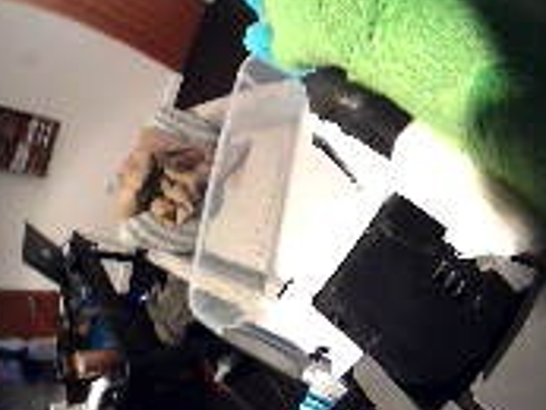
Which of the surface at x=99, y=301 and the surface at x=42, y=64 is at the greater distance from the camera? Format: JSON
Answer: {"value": "surface at x=42, y=64"}
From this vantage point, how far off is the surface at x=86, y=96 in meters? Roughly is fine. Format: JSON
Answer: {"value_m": 1.8}
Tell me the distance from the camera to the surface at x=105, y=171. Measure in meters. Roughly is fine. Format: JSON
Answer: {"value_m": 2.0}
